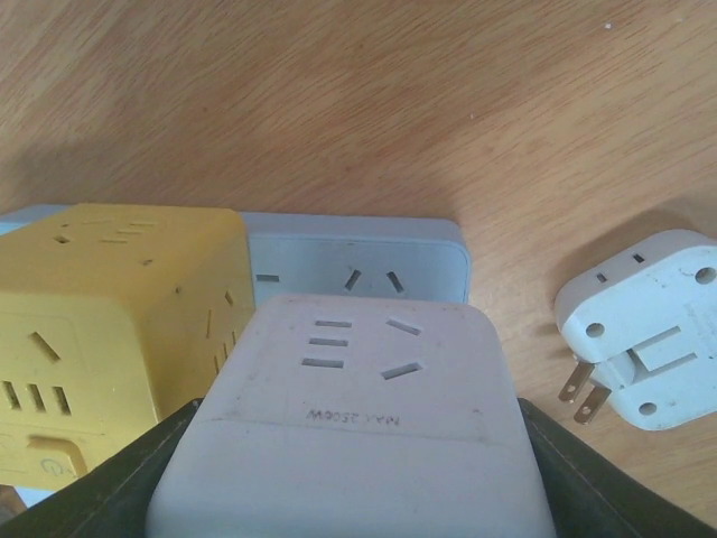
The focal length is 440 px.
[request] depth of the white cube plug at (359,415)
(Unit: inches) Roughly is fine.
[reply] Roughly 3 in.
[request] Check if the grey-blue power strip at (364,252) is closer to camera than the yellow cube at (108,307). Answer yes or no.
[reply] no
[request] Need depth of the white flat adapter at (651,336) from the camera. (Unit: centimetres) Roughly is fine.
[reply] Looks like 15 cm.
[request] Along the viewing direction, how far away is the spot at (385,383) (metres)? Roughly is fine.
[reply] About 0.08 m from the camera.
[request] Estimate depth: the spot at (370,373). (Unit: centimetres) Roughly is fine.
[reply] It's 8 cm away.
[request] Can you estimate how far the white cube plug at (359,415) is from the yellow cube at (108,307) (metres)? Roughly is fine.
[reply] Roughly 0.05 m in a straight line.
